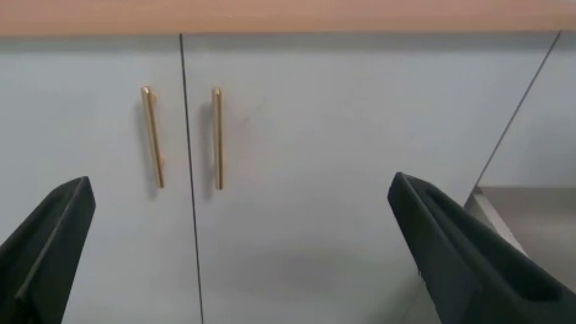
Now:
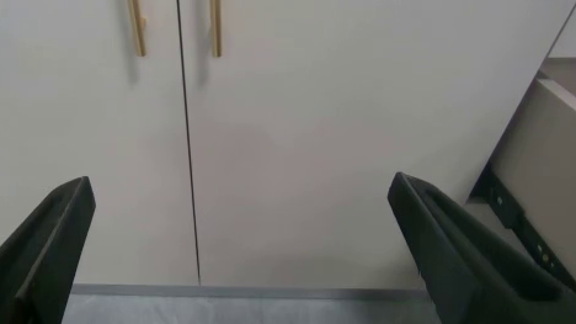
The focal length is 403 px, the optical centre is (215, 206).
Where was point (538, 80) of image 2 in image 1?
[474, 195]
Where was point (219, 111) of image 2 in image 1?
[220, 216]
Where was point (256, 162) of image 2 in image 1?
[251, 249]
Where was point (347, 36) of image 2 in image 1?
[321, 169]
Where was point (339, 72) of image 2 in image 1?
[315, 191]
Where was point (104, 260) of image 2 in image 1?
[121, 316]
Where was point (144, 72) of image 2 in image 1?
[161, 190]
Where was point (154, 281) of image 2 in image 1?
out of view
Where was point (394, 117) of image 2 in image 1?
[361, 220]
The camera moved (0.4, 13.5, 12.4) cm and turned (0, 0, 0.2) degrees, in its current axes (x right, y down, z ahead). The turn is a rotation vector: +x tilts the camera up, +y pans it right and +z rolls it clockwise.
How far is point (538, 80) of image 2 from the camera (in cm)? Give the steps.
Match in image 1: (474, 195)
Lens distortion: small
Without the rotation = (474, 195) rotated by (0, 0, -0.2) degrees = (474, 194)
Disparity in y = 194 − 80 = 114 px
Pixels from centre = 194 − 206 = -12 px
Depth = (focal length × move down − pixels from centre × move ahead) / disparity = (403 × 13.5 − (-12) × 12.4) / 114 = (5440.5 − (-148.8)) / 114 = 5589.3 / 114 = 49.0 cm
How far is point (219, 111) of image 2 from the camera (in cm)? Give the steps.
Match in image 1: (220, 216)
Lens distortion: small
Without the rotation = (220, 216) rotated by (0, 0, -0.2) degrees = (220, 216)
Disparity in y = 216 − 111 = 105 px
Pixels from centre = 216 − 206 = 10 px
Depth = (focal length × move down − pixels from centre × move ahead) / disparity = (403 × 13.5 − 10 × 12.4) / 105 = (5440.5 − 124) / 105 = 5316.5 / 105 = 50.6 cm
